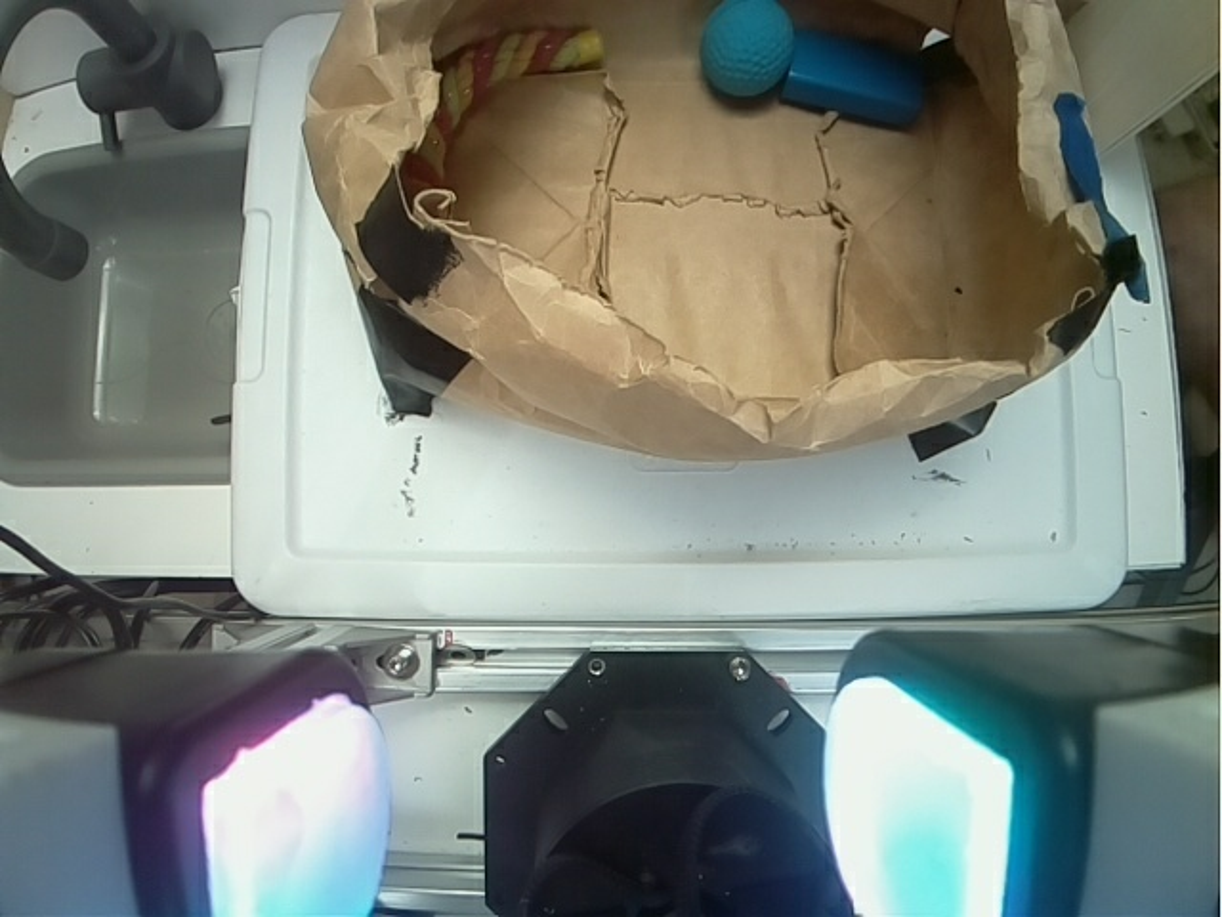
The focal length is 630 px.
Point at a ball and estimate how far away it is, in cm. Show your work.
Position in the image: (749, 33)
Edges: (701, 48), (793, 48)
Span in the image = 793 - 701 = 92 px
Real span ~ 3.9 cm
Distance = focal length * real span / span in the image = 630 * 3.9 / 92 = 26.7 cm
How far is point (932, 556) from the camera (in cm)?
26.9
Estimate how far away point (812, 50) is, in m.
0.265
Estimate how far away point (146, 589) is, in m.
0.286
